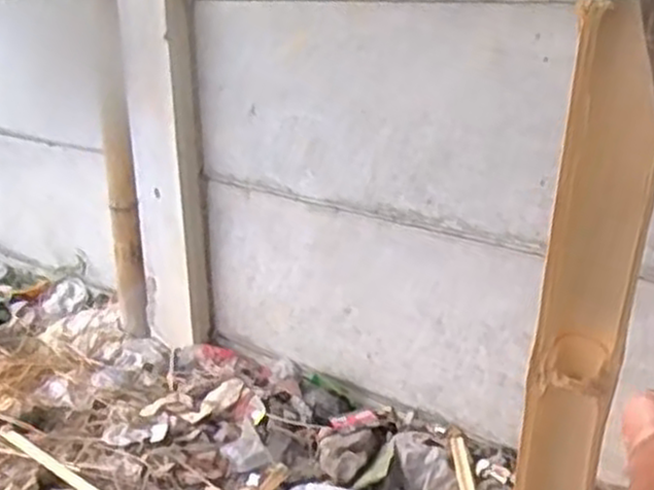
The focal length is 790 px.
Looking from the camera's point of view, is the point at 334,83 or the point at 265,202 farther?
the point at 265,202

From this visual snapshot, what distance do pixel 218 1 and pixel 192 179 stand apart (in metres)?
0.400

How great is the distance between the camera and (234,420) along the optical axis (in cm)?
162.5

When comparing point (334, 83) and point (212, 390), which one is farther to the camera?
point (212, 390)

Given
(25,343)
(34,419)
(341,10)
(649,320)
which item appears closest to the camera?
(649,320)

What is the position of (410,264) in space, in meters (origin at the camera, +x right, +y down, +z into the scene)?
(0.154, 0.035, 1.466)

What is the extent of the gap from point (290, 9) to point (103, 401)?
90.4 cm

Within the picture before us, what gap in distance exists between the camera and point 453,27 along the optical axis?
128.5 centimetres

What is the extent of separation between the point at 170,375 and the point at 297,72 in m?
0.754

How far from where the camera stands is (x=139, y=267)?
74.77 inches

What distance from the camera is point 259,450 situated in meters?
1.535

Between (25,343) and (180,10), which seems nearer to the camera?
(180,10)

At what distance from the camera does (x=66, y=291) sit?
214.0 cm

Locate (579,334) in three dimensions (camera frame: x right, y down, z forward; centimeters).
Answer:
(11.9, 4.2, 37.7)

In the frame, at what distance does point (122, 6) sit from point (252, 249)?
1.948 feet

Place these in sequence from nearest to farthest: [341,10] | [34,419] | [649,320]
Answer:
1. [649,320]
2. [341,10]
3. [34,419]

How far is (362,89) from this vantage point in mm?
1418

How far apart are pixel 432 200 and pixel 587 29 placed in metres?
1.097

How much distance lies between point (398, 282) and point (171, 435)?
21.62 inches

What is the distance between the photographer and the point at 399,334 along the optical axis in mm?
1541

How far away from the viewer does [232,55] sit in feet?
5.271

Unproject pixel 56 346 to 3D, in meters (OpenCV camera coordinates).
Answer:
(-0.653, 0.245, 1.883)

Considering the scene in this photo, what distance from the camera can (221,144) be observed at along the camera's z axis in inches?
66.97
